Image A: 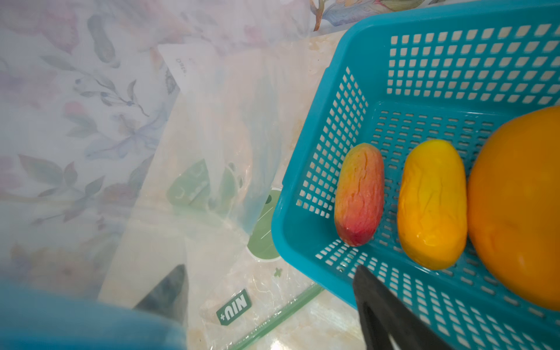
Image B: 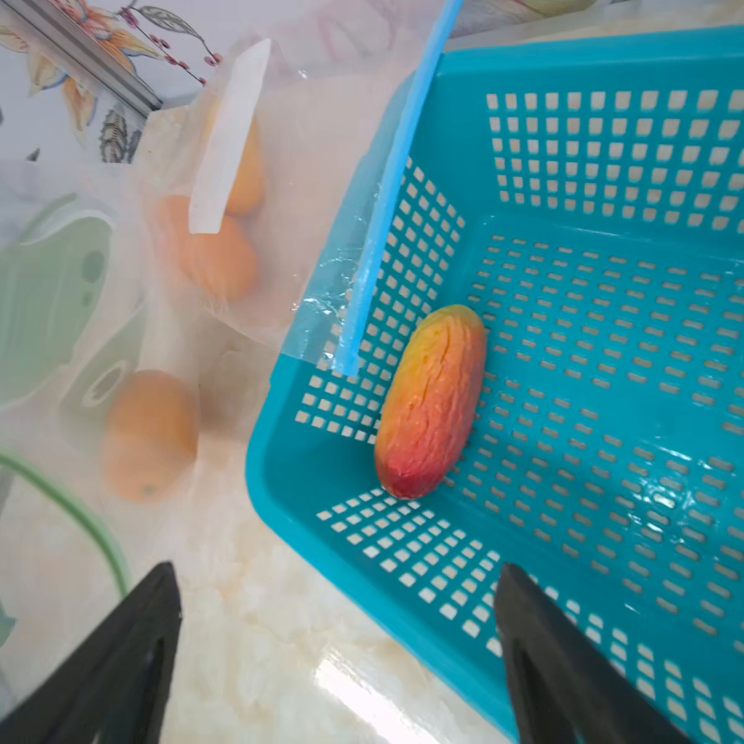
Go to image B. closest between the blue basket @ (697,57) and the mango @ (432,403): The blue basket
